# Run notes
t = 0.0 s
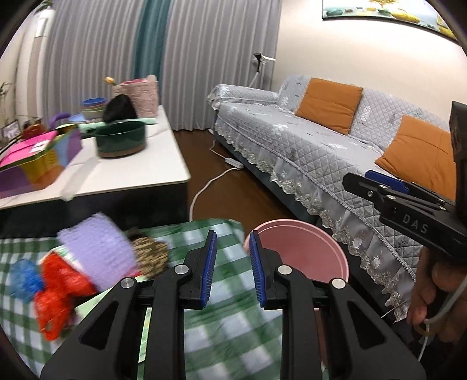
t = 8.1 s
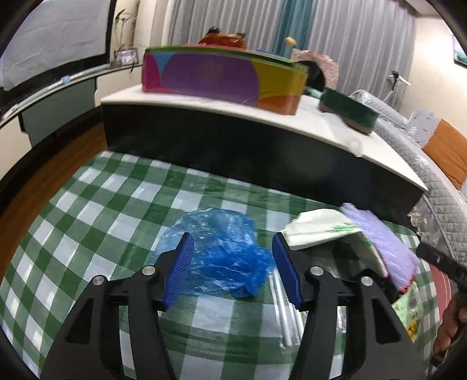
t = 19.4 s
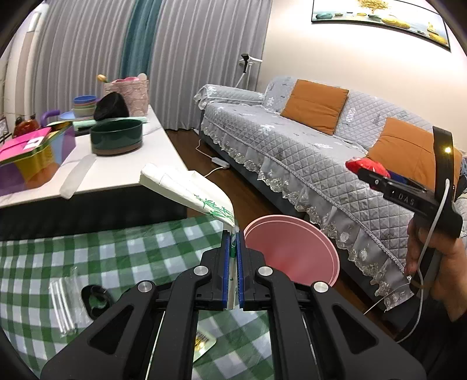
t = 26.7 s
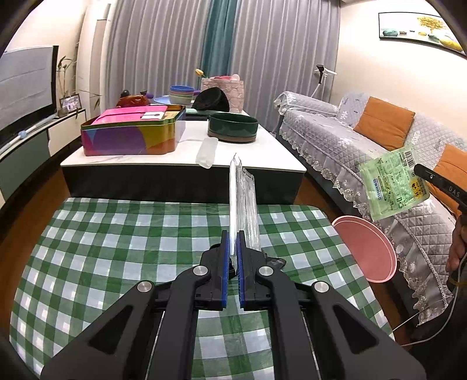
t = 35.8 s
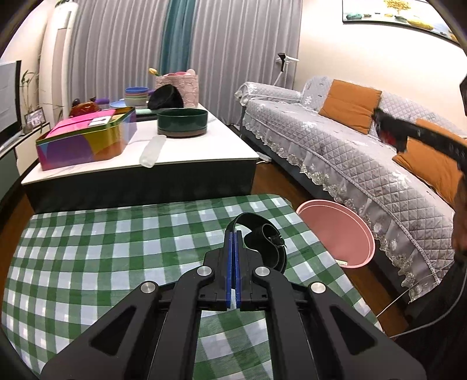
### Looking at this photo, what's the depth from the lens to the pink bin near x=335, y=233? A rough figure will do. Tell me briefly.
Roughly 51 centimetres from the viewpoint.

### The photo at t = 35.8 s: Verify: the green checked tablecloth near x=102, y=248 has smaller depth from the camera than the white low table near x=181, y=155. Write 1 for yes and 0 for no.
1

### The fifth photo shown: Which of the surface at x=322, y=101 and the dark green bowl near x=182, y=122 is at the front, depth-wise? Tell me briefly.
Should be the dark green bowl near x=182, y=122.

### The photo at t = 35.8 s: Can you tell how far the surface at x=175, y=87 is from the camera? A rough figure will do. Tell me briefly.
That's 63 centimetres.

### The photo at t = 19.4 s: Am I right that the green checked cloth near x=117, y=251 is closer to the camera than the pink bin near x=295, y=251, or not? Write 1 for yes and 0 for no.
1

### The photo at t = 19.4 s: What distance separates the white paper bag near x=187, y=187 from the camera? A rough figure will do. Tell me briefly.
11 centimetres from the camera.

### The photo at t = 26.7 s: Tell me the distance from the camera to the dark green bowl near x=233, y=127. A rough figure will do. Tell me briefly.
About 44 centimetres from the camera.

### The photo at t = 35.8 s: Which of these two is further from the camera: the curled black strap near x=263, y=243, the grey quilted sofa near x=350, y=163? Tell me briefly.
The farther one is the grey quilted sofa.

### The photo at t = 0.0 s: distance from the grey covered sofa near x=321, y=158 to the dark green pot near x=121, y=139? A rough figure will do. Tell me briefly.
It comes to 66 centimetres.

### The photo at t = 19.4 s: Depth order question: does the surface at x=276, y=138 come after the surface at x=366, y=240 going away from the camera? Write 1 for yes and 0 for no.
1

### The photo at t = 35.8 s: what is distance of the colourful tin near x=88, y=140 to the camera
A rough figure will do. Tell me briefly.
About 26 centimetres.

